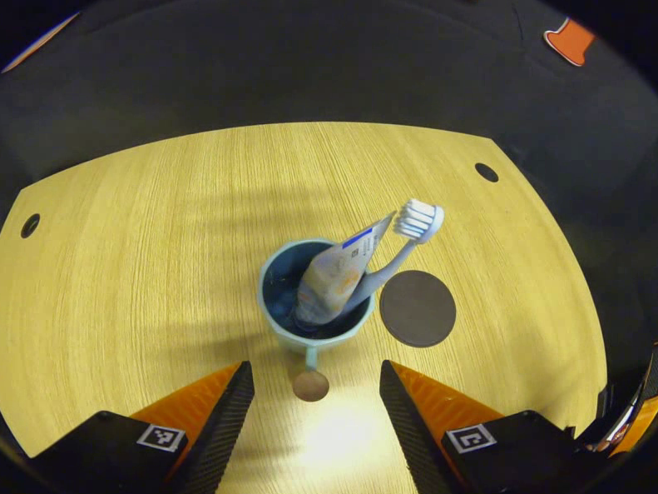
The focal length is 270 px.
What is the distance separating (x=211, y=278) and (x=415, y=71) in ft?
1.56

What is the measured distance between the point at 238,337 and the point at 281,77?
1.332ft

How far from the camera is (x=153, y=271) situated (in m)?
0.26

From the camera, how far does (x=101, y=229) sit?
0.28 metres

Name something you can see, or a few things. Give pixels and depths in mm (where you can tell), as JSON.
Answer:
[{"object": "toothpaste tube", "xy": [336, 272]}, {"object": "light blue cup", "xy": [312, 336]}, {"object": "toothbrush", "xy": [415, 220]}, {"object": "wooden desktop", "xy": [119, 276], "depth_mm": 249}, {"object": "dark round coaster", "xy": [418, 320], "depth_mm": 278}]

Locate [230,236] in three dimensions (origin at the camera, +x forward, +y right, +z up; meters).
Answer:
(0.304, -0.119, 0.016)

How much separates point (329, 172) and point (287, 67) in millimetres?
202

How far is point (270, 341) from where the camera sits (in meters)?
0.25

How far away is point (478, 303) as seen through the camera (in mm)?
305

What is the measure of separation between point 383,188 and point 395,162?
8.1 centimetres

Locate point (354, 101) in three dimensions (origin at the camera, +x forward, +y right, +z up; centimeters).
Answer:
(39.8, 4.7, 28.8)

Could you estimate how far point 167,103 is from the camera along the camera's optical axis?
0.992ft

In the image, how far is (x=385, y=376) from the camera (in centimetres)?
13.4

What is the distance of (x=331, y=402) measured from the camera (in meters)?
0.22

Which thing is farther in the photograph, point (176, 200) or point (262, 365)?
point (176, 200)

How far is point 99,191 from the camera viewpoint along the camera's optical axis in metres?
0.31

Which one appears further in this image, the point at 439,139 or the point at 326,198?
the point at 439,139

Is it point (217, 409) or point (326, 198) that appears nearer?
point (217, 409)
